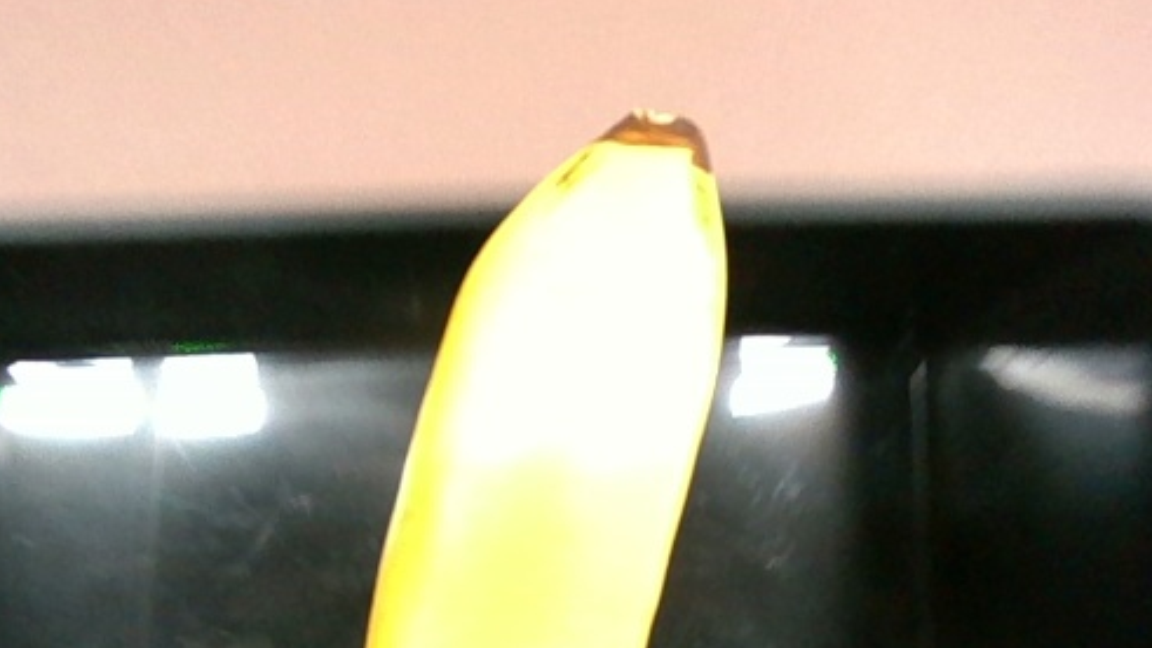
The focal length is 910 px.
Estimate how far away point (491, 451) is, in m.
0.109
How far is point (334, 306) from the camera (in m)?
0.206
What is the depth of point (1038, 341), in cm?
19.3
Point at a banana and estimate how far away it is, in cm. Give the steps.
Position in the image: (566, 405)
Endpoints: (385, 540), (661, 585)
Apparent size = sqrt((661 - 385)**2 + (585 - 540)**2) = 280 px
True size ~ 3.6 cm
Distance from the camera = focal length * true size / apparent size = 910 * 3.6 / 280 = 11.7 cm
